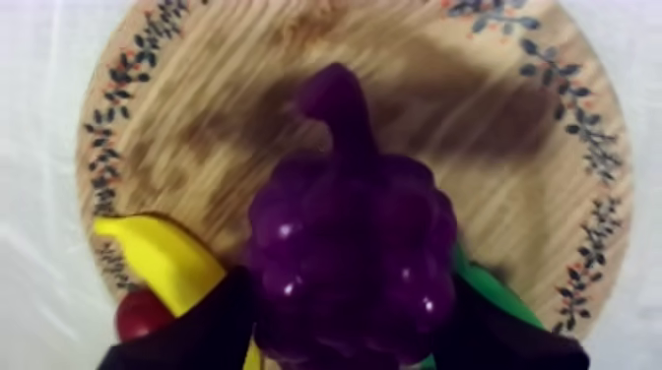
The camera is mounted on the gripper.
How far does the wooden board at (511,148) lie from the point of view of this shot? 16.2 centimetres
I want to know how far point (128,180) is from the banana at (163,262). 5.6 centimetres
